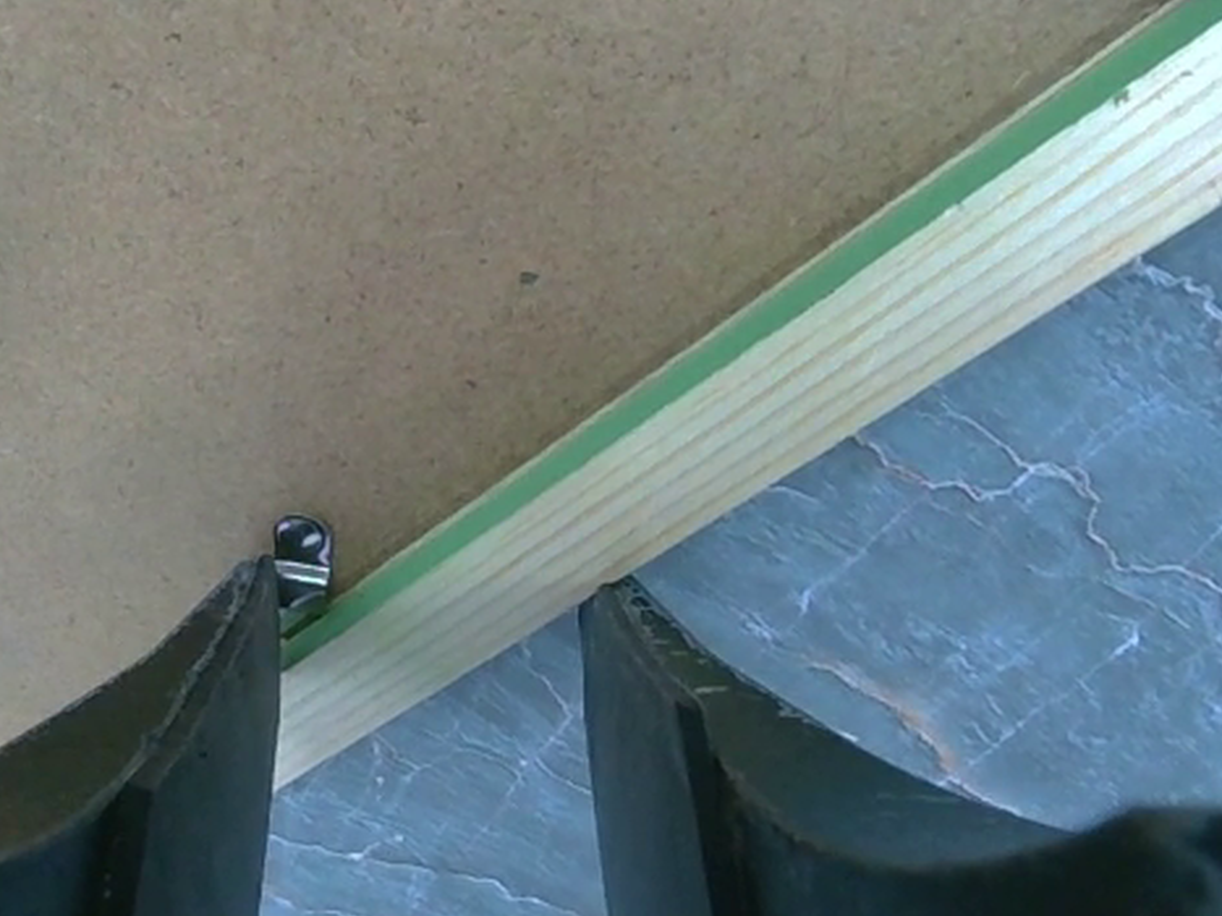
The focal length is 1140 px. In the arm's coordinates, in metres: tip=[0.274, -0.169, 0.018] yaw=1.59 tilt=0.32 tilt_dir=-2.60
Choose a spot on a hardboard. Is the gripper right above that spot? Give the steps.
Hardboard: pixel (17, 194)
Going straight down, the gripper lands at: (446, 554)
Gap right in the picture: about -0.052 m
Gap up in the picture: about 0.047 m
Picture right, in the arm's axes = (cos(yaw), sin(yaw)) = (cos(1.59), sin(1.59)) = (-0.019, 1.000)
Picture up, in the arm's axes = (-sin(yaw), cos(yaw)) = (-1.000, -0.019)
Move = gap right * picture right + gap up * picture up = -0.052 * (-0.019, 1.000) + 0.047 * (-1.000, -0.019) = (-0.046, -0.053) m
New position = tip + move = (0.274, -0.169) + (-0.046, -0.053) = (0.228, -0.222) m
Distance to move = sqrt((-0.046)^2 + (-0.053)^2) = 0.070 m
Lined up (within 0.02 m)? 0.070 >= 0.02, so no
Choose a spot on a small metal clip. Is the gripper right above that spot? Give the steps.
Small metal clip: pixel (302, 535)
Going straight down, the gripper lands at: (446, 554)
Gap right in the picture: about -0.021 m
Gap up in the picture: about -0.002 m
Picture right, in the arm's axes = (cos(yaw), sin(yaw)) = (cos(1.59), sin(1.59)) = (-0.019, 1.000)
Picture up, in the arm's axes = (-sin(yaw), cos(yaw)) = (-1.000, -0.019)
Move = gap right * picture right + gap up * picture up = -0.021 * (-0.019, 1.000) + (-0.002) * (-1.000, -0.019) = (0.002, -0.021) m
New position = tip + move = (0.274, -0.169) + (0.002, -0.021) = (0.276, -0.190) m
Distance to move = sqrt(0.002^2 + (-0.021)^2) = 0.021 m
Lined up (within 0.02 m)? 0.021 >= 0.02, so no
